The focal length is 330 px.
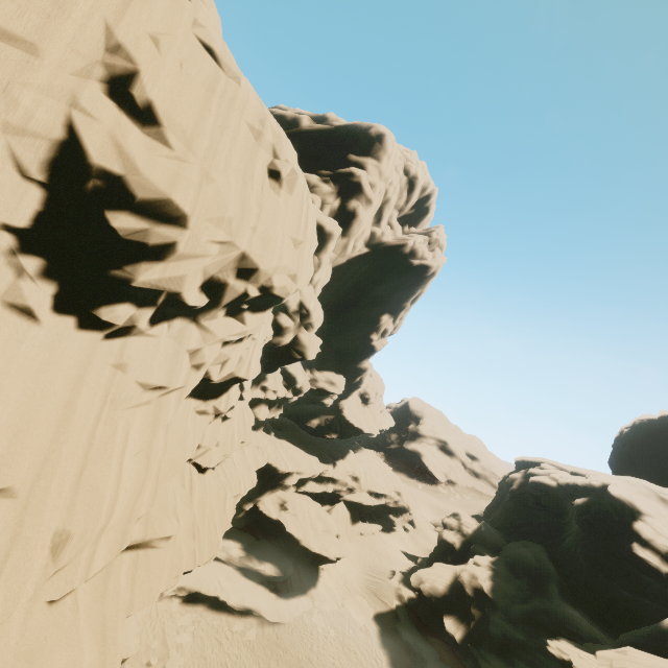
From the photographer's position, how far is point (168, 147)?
952 centimetres

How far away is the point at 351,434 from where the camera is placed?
47219 millimetres

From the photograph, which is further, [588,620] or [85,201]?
[588,620]

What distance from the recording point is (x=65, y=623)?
658 cm

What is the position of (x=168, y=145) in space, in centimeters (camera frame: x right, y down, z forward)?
(-472, -537, 952)

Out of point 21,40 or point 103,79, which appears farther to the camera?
point 103,79

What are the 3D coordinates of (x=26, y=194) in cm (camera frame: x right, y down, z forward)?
(-679, -308, 738)

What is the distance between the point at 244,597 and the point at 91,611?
2457 centimetres

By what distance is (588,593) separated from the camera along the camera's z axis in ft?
94.0

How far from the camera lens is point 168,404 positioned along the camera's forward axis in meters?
10.2

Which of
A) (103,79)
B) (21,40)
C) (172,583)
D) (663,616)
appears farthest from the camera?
(663,616)

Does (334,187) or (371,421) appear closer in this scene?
(334,187)

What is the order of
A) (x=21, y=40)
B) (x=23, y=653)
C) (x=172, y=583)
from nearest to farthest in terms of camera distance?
(x=23, y=653), (x=21, y=40), (x=172, y=583)

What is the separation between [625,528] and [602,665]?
11.7 meters

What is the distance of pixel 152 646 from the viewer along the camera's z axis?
21812 mm

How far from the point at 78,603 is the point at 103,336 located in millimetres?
6009

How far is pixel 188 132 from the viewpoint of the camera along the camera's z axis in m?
9.91

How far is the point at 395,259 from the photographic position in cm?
3759

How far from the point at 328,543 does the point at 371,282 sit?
27.4 m

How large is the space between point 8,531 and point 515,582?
3638 cm

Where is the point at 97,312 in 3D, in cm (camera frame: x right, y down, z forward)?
(-593, -54, 838)

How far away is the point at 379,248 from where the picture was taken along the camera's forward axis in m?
36.5

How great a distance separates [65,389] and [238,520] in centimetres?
3121
